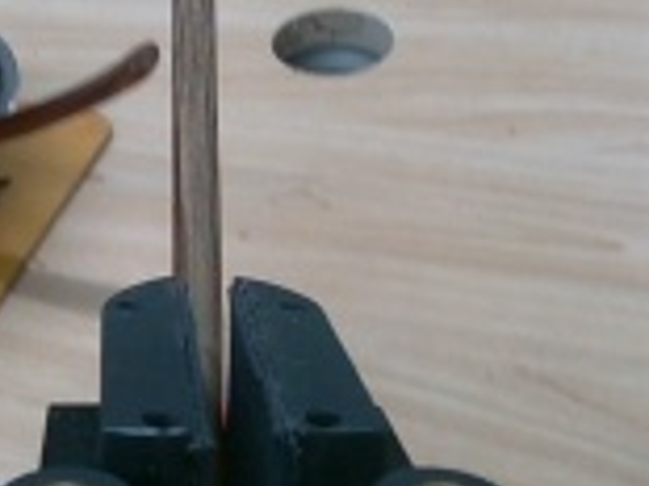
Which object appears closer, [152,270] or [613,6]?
[152,270]

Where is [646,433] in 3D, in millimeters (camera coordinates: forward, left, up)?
(262, -83, -51)

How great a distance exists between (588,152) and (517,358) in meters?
0.098

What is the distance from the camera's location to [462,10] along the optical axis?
0.411 meters

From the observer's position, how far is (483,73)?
1.242ft

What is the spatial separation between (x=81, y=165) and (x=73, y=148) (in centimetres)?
1.1

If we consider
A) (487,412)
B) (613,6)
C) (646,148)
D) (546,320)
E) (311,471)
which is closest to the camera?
(311,471)

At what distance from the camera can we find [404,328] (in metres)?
0.285

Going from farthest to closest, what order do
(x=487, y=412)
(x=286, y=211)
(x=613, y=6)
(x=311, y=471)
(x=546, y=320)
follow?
1. (x=613, y=6)
2. (x=286, y=211)
3. (x=546, y=320)
4. (x=487, y=412)
5. (x=311, y=471)

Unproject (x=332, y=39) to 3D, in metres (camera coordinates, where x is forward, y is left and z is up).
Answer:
(0.405, -0.002, 0.087)

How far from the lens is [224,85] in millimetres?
374

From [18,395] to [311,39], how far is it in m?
0.213

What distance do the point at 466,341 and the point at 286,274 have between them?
6.0 cm

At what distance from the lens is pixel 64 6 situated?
0.421m

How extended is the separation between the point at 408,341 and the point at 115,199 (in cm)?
11.8

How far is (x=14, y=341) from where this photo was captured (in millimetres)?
277

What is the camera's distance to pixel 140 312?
94 millimetres

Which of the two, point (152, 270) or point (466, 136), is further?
point (466, 136)

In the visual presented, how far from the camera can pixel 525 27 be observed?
0.402m

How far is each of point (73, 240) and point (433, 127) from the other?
13.9 cm

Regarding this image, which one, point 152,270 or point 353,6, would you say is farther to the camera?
point 353,6

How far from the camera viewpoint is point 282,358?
86 mm

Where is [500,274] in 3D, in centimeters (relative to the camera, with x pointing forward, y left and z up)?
(30.3, -5.3, -1.0)
